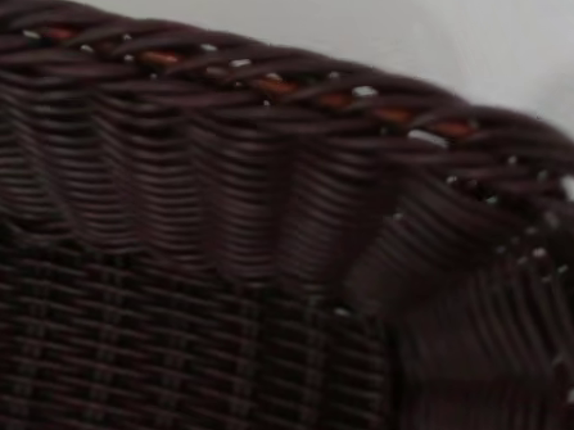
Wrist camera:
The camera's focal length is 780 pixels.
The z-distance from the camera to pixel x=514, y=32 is 8.9 inches.
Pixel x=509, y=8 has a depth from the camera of 8.9 inches.
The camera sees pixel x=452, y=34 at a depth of 8.9 inches.
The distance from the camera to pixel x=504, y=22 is 8.9 inches.
